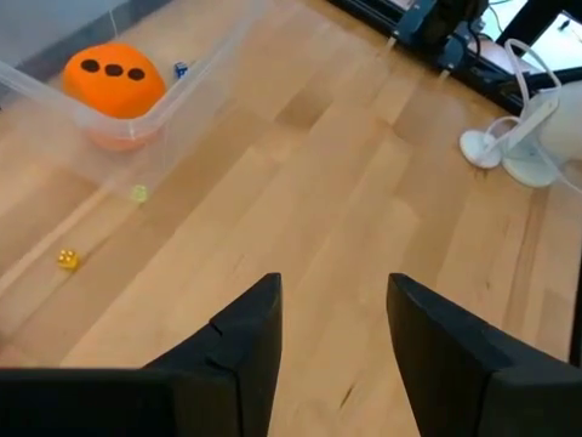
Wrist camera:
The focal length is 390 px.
point (24, 197) depth ... 401 mm.
farther one between point (123, 282) and point (540, 203) ... Point (540, 203).
point (324, 140)-point (66, 166) closer to camera ... Point (66, 166).
lens-to-point (87, 60) distance ... 397 mm.
depth of point (118, 306) ... 378 mm.
est. distance point (123, 282) to point (324, 140) ... 327 mm.
